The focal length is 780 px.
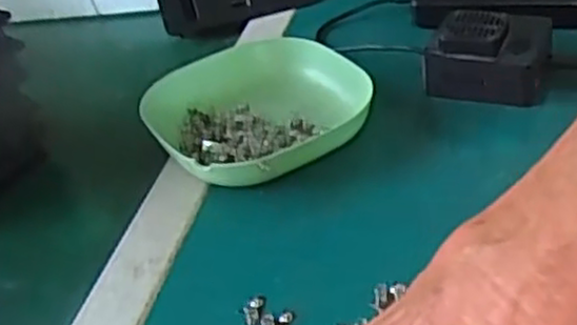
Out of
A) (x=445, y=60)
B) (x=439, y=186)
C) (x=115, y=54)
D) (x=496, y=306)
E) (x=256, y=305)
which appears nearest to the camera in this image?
(x=496, y=306)

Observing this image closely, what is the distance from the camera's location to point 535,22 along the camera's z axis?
1.815ft

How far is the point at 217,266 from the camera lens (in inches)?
17.27

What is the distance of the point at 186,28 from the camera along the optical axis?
68.7 centimetres

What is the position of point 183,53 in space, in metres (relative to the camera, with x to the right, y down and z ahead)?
(-0.091, -0.095, 0.687)

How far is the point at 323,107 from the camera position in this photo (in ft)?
1.80

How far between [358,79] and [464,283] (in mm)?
327

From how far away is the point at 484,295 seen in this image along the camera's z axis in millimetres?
213

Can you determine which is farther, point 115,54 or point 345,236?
point 115,54

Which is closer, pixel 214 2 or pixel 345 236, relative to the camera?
pixel 345 236

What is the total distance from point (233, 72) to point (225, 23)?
125mm

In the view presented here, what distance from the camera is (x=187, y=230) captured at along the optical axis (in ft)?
1.54

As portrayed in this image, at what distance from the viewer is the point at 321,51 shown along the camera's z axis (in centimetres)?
56.4

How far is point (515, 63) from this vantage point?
514 mm

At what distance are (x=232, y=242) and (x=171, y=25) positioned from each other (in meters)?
0.30

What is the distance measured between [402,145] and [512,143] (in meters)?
0.07

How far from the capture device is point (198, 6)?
2.263 feet

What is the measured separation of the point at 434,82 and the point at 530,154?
8.9cm

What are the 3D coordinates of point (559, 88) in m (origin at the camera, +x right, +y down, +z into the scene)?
(0.186, -0.051, 0.530)

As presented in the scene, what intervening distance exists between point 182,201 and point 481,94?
0.21 metres

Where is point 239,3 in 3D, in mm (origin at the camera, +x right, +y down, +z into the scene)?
(-43, -140, 695)

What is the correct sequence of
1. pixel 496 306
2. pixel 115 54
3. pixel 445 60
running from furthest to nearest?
1. pixel 115 54
2. pixel 445 60
3. pixel 496 306

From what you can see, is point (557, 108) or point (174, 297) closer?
point (174, 297)
